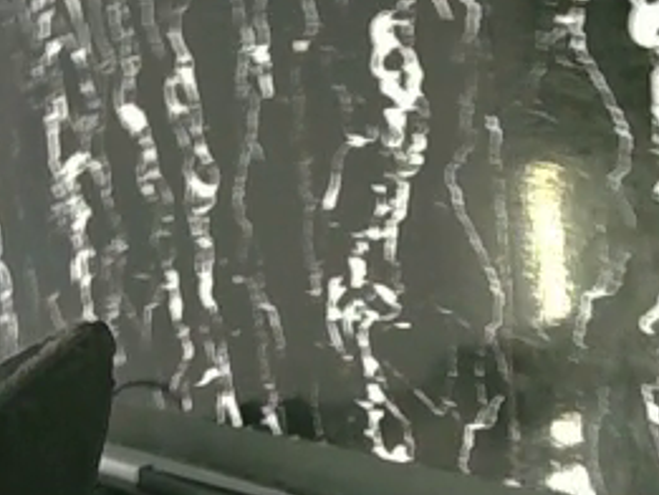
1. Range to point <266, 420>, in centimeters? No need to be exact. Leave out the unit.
53
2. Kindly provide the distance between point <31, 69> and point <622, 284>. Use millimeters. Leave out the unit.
463
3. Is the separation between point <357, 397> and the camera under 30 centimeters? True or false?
False
